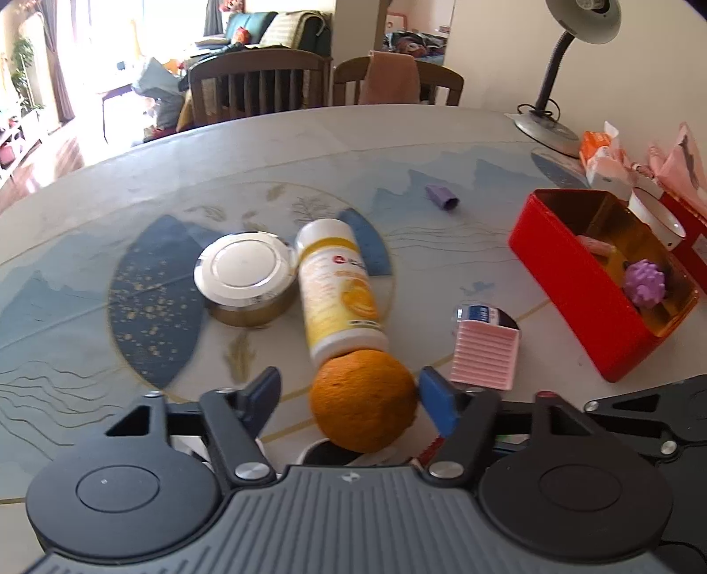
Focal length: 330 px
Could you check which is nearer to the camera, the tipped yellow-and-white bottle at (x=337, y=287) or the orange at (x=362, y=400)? orange
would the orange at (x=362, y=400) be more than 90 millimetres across no
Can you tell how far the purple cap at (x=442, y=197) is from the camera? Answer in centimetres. 32.3
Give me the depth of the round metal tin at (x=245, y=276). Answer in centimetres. 21.6
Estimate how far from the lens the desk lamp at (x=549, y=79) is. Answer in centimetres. 50.6
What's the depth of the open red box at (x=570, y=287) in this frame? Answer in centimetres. 23.3
